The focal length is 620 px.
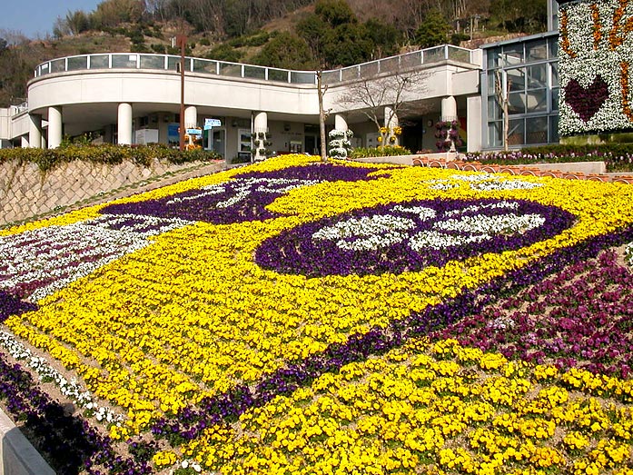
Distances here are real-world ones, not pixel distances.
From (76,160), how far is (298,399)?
19.1m

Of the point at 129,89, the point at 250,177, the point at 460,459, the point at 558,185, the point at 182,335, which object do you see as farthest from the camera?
the point at 129,89

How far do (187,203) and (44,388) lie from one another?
906 cm

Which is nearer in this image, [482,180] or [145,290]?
[145,290]

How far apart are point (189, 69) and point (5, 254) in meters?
22.6

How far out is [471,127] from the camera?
1200 inches

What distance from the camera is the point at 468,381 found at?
19.6 ft

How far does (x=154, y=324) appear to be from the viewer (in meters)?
8.23

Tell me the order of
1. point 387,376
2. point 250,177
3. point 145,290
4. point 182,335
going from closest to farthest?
1. point 387,376
2. point 182,335
3. point 145,290
4. point 250,177

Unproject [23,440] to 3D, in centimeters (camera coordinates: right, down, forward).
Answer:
(-277, 192, 583)

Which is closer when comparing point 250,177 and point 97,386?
point 97,386

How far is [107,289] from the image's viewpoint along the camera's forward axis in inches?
387

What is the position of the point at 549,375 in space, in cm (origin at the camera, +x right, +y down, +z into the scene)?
(222, 131, 586)

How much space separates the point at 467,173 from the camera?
1677 cm

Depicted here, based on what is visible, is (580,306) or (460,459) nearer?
(460,459)

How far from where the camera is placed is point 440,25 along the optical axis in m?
52.5

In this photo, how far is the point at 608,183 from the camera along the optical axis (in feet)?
47.3

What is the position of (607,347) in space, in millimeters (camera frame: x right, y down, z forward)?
(2913, 1102, 6180)

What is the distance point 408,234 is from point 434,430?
17.9 feet

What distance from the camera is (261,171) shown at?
19.9m

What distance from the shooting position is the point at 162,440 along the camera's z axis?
5801 millimetres

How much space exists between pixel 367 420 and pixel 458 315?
233 cm

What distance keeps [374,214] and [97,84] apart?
25585 millimetres
